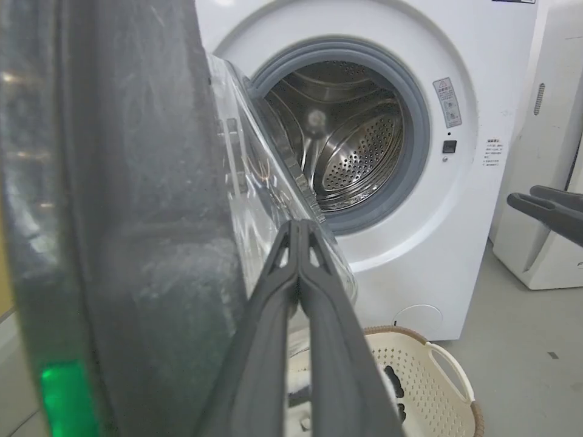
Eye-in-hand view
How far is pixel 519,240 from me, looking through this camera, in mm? 846 millimetres.
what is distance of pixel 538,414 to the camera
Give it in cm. 52.9 centimetres.
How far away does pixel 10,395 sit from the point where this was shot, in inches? 25.7 inches.
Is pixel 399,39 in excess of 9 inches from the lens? Yes.
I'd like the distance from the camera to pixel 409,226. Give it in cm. 56.0 centimetres.
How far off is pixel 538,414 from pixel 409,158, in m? 0.551 metres.
